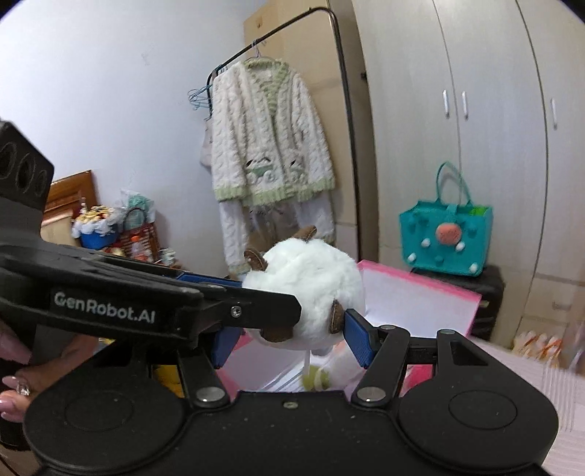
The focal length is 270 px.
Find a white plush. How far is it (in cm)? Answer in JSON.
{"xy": [311, 270], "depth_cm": 15.9}
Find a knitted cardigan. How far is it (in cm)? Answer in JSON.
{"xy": [269, 144], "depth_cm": 105.9}
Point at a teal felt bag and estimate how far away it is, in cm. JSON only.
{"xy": [443, 237], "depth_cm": 75.3}
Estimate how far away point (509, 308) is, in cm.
83.2
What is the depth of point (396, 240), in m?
1.102
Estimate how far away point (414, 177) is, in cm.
95.4
